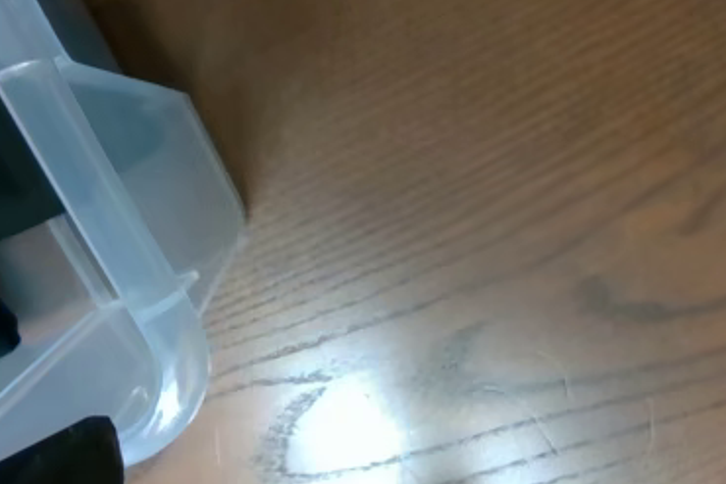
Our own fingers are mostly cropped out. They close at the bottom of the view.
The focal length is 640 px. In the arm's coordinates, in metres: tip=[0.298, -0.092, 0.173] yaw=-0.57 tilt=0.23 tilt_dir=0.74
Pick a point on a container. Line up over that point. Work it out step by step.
Container: pixel (73, 367)
Going straight down, the gripper lands at: (411, 235)
Gap right in the image ≈ -0.151 m
Gap up in the image ≈ -0.060 m
Image right, in the arm's axes = (cos(yaw), sin(yaw)) = (cos(-0.57), sin(-0.57)) = (0.842, -0.540)
Image up, in the arm's axes = (-sin(yaw), cos(yaw)) = (0.540, 0.842)
Move = gap right × image right + gap up × image up = -0.151 × (0.842, -0.540) + (-0.060) × (0.540, 0.842) = (-0.160, 0.031) m
Goal = tip + move = (0.298, -0.092) + (-0.160, 0.031) = (0.138, -0.061) m
Length of the move = √((-0.160)² + 0.031²) = 0.163 m
Lined up before moving (within 0.02 m)? 0.163 ≥ 0.02, so no
